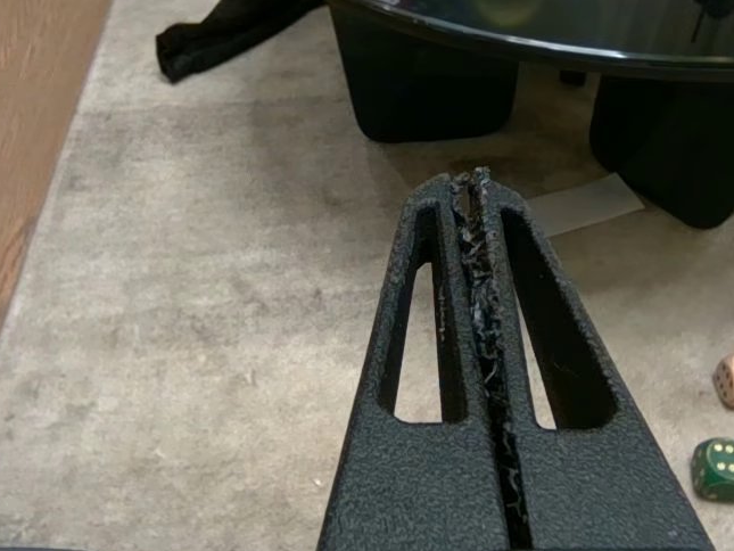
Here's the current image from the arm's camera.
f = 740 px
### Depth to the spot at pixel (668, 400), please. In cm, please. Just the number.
83.0

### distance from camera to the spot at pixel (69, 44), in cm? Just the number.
134.4

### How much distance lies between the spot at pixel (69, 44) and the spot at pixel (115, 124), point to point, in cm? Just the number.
28.1

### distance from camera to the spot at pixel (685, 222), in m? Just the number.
0.997

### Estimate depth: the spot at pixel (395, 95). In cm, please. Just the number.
106.5

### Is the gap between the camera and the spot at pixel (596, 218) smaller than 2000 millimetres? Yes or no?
Yes

